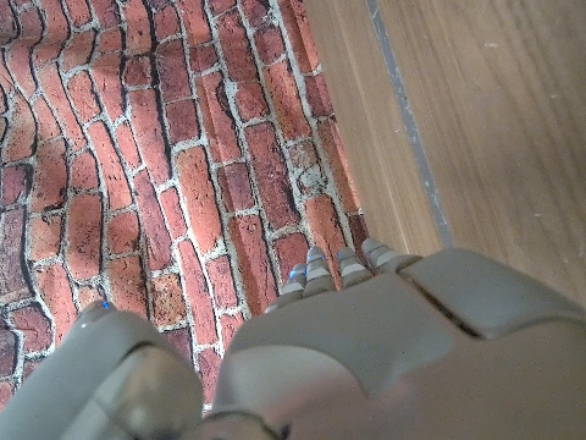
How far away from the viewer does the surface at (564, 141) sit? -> 13.0 centimeters
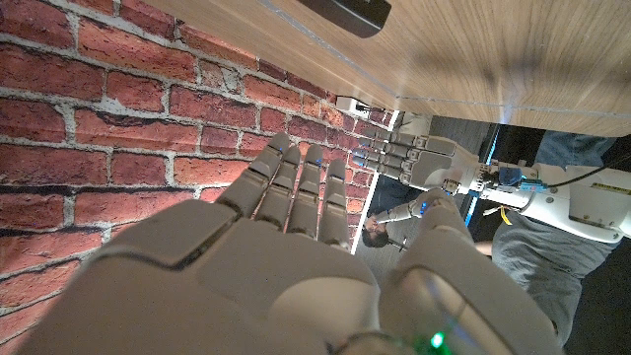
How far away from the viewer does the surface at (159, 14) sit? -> 44.1 centimeters
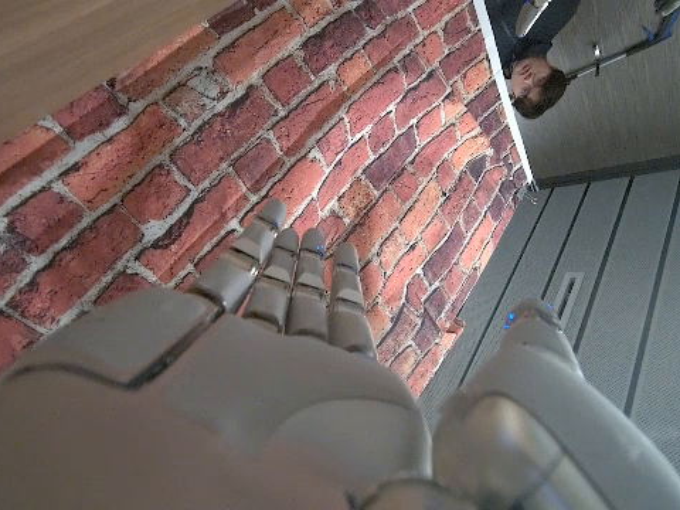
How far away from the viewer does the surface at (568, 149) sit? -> 210.3 centimeters
